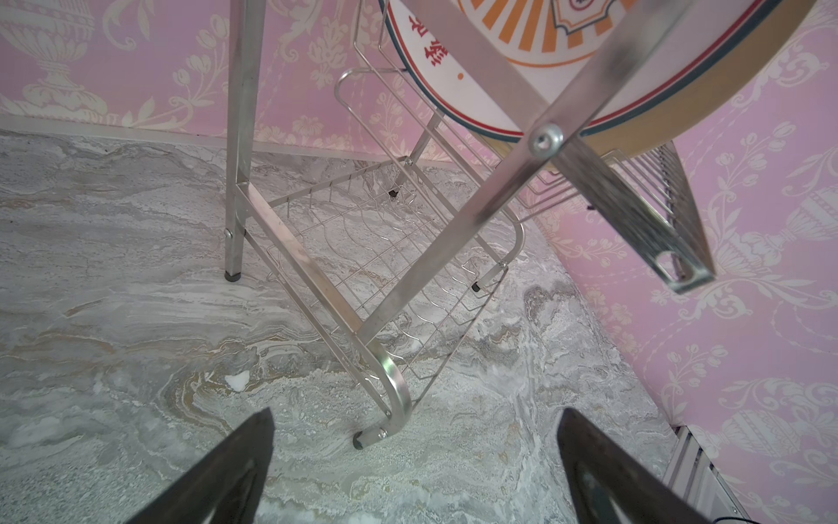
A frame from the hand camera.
<question>Find the left/right offset of the single dish rack at pixel (242, 114) relative to the tips of the gripper. Give it in millimeters. Count right as positive.</question>
<answer>-116</answer>
<question>How far past the fingertips, in the pointing direction, is the single dish rack at pixel (242, 114), in millimeters?</question>
<answer>154</answer>
